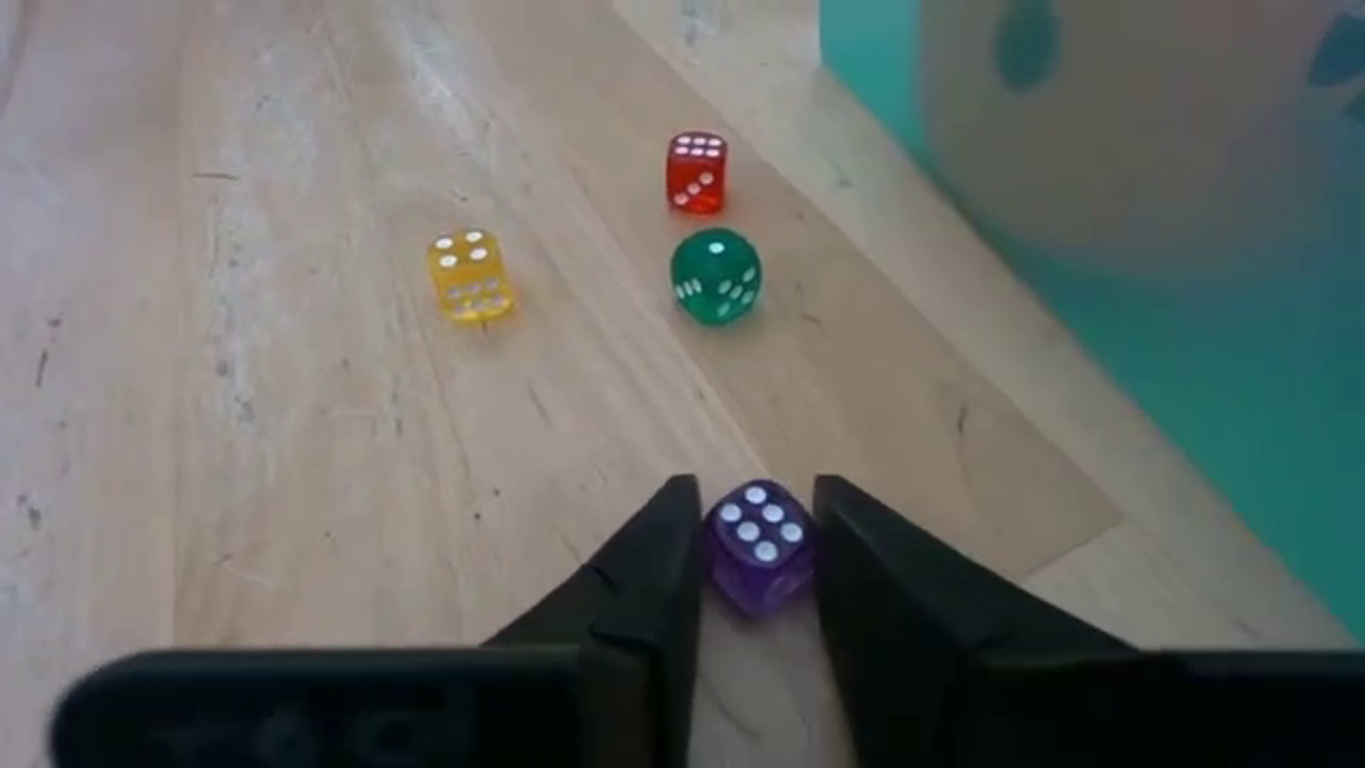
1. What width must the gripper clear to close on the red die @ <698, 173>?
1.3 centimeters
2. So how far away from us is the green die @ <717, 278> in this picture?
13.8 centimeters
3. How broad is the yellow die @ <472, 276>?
1.5 centimeters
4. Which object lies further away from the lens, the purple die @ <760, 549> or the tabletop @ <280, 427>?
the tabletop
